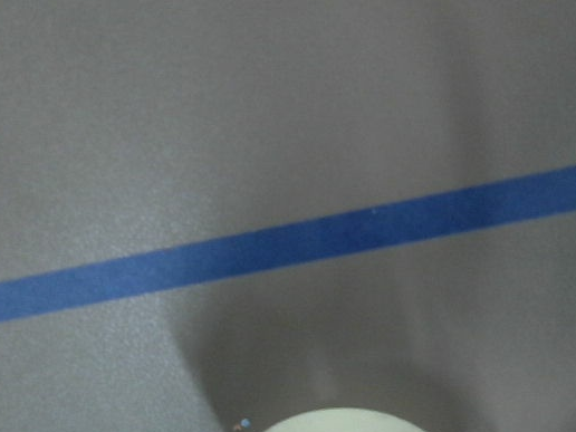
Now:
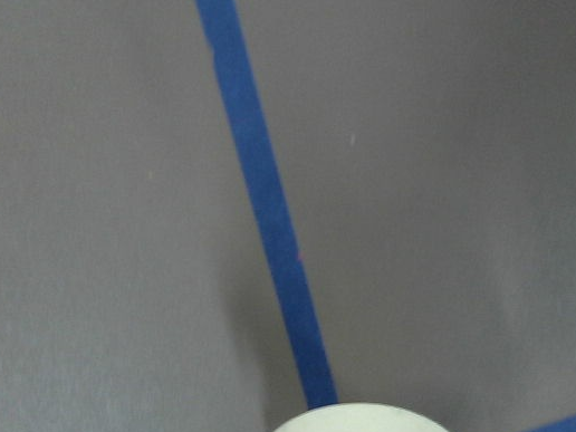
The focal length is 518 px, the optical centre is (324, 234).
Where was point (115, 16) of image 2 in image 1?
out of view
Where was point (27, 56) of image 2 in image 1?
out of view
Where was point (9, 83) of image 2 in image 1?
out of view
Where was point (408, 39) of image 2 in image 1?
out of view
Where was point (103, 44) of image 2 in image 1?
out of view
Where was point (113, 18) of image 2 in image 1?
out of view
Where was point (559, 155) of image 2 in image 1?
out of view
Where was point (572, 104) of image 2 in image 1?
out of view
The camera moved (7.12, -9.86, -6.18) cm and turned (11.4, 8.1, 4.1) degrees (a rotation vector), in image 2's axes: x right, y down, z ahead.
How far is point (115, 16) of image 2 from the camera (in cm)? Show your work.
Same point in image 1: out of view, so can't triangulate
Estimated depth ≈ 15.2 cm
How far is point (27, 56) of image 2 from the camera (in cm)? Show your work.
Same point in image 1: out of view, so can't triangulate
Estimated depth ≈ 15.1 cm
